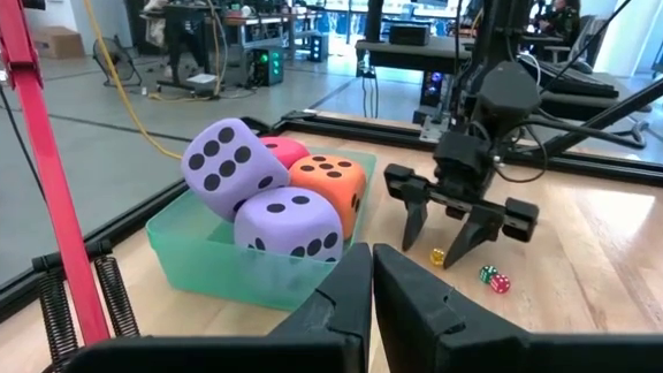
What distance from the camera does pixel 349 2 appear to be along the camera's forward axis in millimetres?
4521

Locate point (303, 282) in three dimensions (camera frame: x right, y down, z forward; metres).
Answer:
(-0.023, 0.079, 0.306)

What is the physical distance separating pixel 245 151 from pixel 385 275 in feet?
0.927

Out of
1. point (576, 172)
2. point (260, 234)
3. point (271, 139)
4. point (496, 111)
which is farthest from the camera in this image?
point (576, 172)

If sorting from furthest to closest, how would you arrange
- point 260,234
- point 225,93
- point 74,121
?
point 225,93 → point 74,121 → point 260,234

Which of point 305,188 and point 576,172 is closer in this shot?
point 305,188

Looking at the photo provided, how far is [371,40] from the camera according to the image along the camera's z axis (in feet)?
3.985

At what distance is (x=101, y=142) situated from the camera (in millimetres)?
2891

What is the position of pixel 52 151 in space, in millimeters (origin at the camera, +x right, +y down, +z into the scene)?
(-150, -19, 200)

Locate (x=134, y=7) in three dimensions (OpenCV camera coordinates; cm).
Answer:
(-261.3, -236.8, 494.2)

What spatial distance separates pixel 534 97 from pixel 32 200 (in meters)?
2.571

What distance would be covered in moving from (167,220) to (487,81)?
364 millimetres

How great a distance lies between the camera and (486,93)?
0.396 metres

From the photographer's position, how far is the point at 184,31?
4093 mm

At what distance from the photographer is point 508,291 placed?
0.383 m

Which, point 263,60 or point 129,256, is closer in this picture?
point 129,256

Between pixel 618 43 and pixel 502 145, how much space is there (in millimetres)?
5532

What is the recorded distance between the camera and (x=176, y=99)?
395.5 centimetres

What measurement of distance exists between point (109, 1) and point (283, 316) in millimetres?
5975

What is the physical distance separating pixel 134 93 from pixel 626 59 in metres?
5.810

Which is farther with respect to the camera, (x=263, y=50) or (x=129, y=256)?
(x=263, y=50)

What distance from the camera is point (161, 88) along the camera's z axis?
4.269m

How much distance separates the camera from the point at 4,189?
219.7cm
